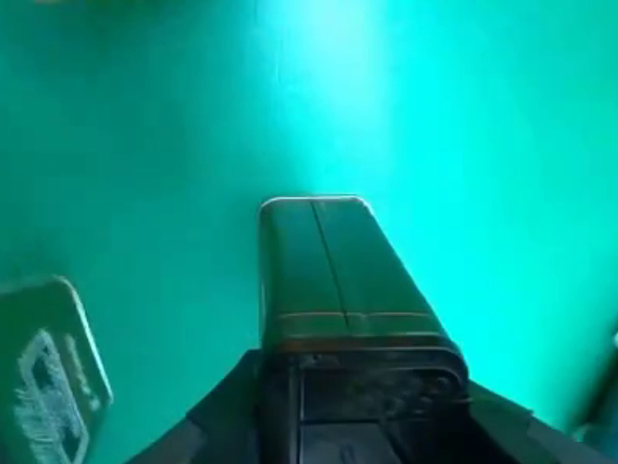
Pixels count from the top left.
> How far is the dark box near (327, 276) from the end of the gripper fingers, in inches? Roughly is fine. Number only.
1
